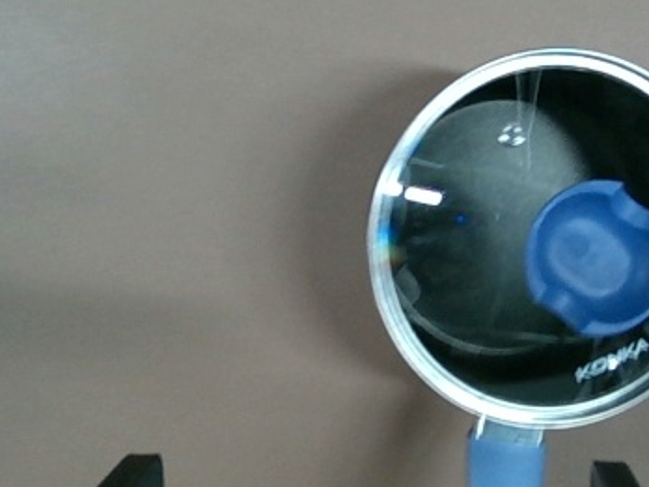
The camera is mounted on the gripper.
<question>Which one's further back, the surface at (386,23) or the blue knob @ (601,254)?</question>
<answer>surface at (386,23)</answer>
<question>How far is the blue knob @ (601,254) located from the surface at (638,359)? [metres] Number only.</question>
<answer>0.076</answer>
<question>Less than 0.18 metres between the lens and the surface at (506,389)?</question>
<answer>no</answer>
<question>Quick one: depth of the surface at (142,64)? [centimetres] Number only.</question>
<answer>38.8</answer>
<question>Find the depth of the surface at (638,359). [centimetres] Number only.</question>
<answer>31.7</answer>
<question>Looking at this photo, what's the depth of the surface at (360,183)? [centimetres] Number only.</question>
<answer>39.5</answer>
